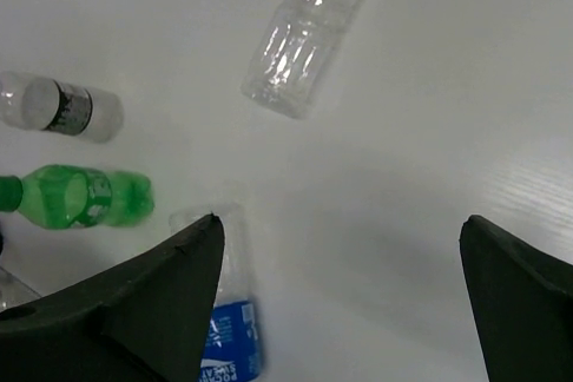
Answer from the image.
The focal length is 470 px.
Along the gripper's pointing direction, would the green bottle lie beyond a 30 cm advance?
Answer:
no
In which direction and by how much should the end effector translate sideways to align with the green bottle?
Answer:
The off-center distance of the green bottle from the gripper centerline is 25.9 cm to the left.
